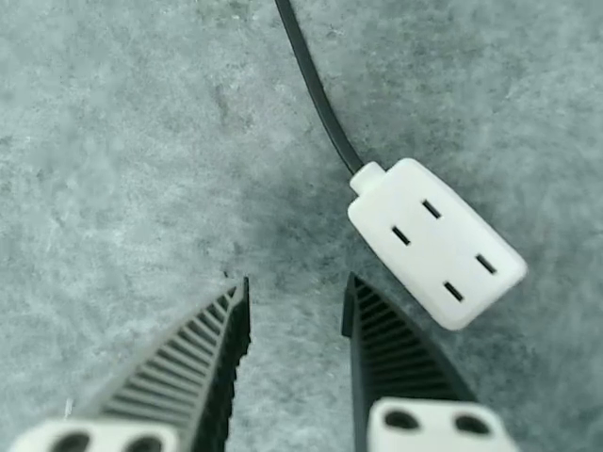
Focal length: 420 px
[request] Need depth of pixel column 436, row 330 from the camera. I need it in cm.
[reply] approx. 14.3 centimetres
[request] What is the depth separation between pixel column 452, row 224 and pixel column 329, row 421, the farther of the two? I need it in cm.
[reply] approx. 2.6 centimetres
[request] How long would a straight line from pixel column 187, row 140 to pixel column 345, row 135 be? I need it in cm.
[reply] approx. 6.0 centimetres
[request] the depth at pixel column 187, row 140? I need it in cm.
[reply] approx. 16.3 centimetres
